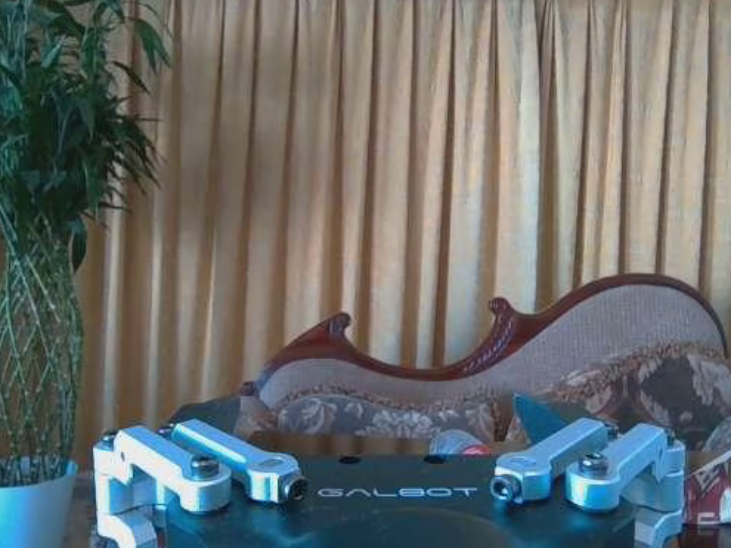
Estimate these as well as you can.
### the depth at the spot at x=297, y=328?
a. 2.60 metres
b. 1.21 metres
a

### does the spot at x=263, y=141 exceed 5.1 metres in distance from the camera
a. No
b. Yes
a

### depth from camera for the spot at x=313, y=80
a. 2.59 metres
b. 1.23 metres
a

